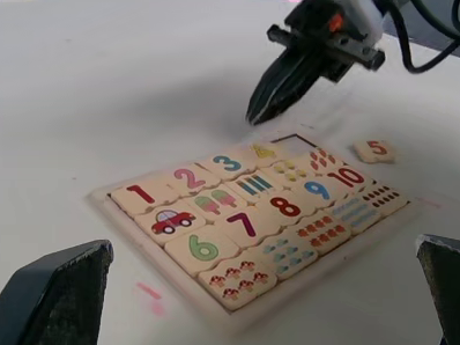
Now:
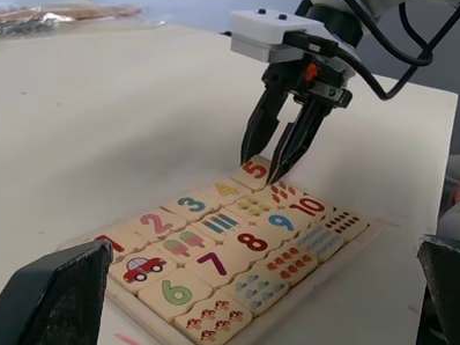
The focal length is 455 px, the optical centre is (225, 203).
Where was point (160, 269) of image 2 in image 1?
[188, 223]
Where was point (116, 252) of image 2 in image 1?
[145, 204]
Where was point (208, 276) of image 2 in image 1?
[237, 235]
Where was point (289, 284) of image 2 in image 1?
[319, 252]
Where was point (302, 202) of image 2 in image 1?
[341, 171]
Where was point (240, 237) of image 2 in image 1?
[273, 201]
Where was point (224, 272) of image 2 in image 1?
[253, 234]
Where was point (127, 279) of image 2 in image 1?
[155, 230]
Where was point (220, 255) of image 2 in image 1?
[250, 216]
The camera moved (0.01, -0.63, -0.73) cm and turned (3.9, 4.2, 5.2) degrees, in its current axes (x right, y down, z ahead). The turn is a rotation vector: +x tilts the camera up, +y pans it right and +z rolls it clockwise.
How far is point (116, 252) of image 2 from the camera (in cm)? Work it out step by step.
In image 1: (145, 204)
Lens distortion: small
With the camera's turn undone = (145, 204) rotated by (-3.9, -4.2, -5.2) degrees = (112, 244)
Disparity in y = 244 - 252 = -8 px, too small to triangulate
Depth by eye ≈ 27.5 cm
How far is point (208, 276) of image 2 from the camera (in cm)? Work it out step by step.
In image 1: (237, 235)
Lens distortion: small
With the camera's turn undone = (237, 235) rotated by (-3.9, -4.2, -5.2) degrees = (208, 267)
Disparity in y = 267 - 276 = -9 px, too small to triangulate
Depth by eye ≈ 26.8 cm
